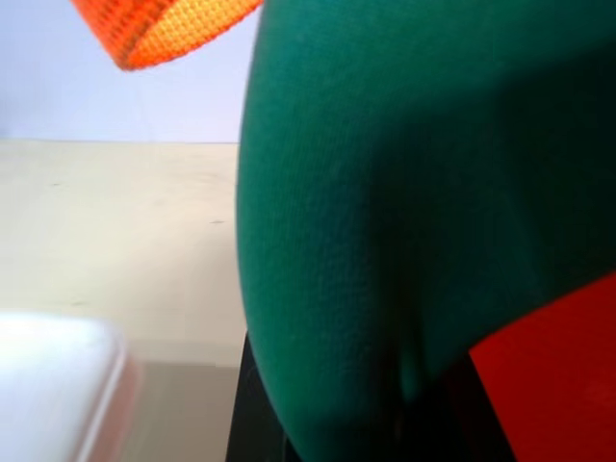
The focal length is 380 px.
**Question:** Camera-to-point at <416, 345> range?
A. 25 mm B. 97 mm C. 62 mm D. 40 mm
**Answer:** C.

**Question:** What's the z-distance of the point at <289, 81> from the camera?
A. 11 mm B. 31 mm C. 52 mm D. 19 mm
**Answer:** C.

**Question:** Looking at this photo, what's the depth of the point at <281, 65>?
A. 19 mm B. 85 mm C. 52 mm D. 31 mm
**Answer:** C.

**Question:** How far away from the viewer does the point at <521, 63> sit?
A. 84 mm B. 40 mm C. 58 mm D. 27 mm
**Answer:** C.

**Question:** What's the depth of the point at <259, 394> in this frame?
A. 17 mm B. 33 mm C. 64 mm
**Answer:** C.

**Question:** What's the depth of the point at <436, 66> in this frame?
A. 55 mm B. 30 mm C. 98 mm
**Answer:** A.

**Question:** Based on this photo, what's the distance between the point at <289, 81> and the point at <281, 65>?
**Answer:** 2 mm

